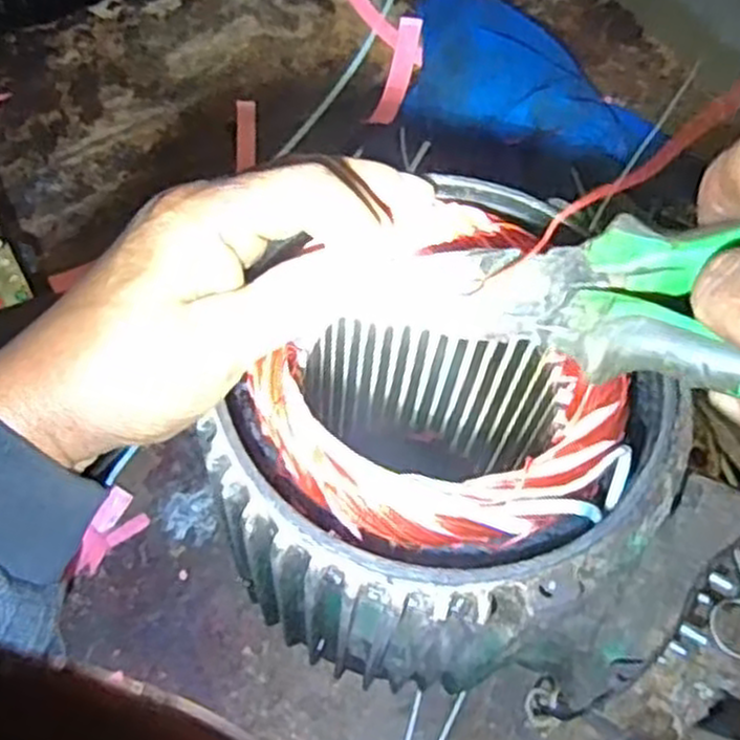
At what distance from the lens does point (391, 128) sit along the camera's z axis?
66.8cm

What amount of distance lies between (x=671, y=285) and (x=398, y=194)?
4.47 inches

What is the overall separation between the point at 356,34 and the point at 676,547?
553 mm

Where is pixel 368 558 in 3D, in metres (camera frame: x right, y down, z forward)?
(-0.001, 0.059, 0.270)

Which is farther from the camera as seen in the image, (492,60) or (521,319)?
(492,60)

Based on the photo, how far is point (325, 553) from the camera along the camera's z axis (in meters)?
0.27

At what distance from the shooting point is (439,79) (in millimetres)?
675

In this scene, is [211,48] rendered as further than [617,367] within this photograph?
Yes

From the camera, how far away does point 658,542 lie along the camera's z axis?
34.2 centimetres

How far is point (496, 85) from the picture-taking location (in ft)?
2.14

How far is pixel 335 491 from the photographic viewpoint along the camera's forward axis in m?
0.28

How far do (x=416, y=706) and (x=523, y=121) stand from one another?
417 millimetres

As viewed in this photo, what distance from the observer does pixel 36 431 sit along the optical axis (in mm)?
263

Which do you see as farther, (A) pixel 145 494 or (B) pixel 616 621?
(A) pixel 145 494

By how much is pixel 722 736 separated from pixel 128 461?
83.3cm

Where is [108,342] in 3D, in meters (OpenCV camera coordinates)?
(-0.085, -0.009, 0.261)

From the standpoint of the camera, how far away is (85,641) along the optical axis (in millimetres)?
478

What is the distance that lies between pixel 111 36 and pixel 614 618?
2.117 ft

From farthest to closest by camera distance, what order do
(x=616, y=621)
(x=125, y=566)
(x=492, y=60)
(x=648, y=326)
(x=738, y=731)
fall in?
(x=738, y=731) > (x=492, y=60) > (x=125, y=566) > (x=616, y=621) > (x=648, y=326)

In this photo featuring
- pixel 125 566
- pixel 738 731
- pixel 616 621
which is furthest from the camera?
pixel 738 731

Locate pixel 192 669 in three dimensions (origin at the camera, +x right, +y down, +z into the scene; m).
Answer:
(-0.102, 0.170, 0.475)

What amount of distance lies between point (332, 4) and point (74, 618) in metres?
0.57

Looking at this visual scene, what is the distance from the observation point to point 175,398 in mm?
270
